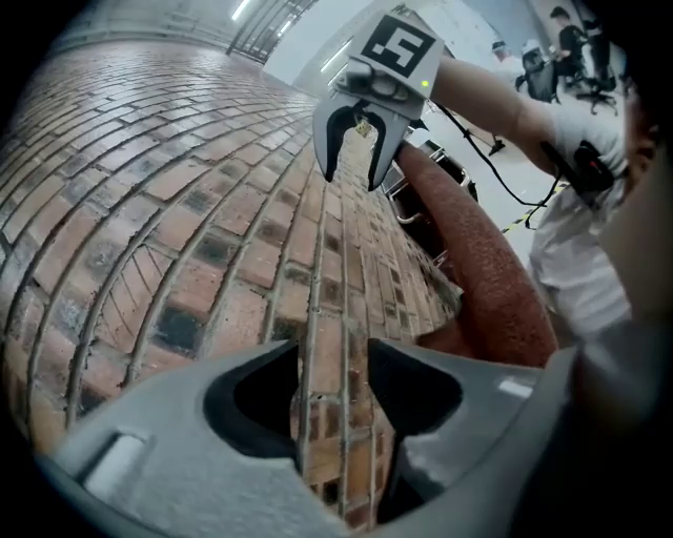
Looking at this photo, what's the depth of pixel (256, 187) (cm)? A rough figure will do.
26 centimeters

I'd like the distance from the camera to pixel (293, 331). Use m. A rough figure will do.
0.19 meters

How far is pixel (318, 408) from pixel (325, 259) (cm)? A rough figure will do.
24 centimeters

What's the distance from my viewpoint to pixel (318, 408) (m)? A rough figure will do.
0.16 meters

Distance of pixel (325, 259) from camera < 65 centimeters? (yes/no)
yes

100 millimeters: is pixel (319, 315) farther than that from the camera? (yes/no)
yes

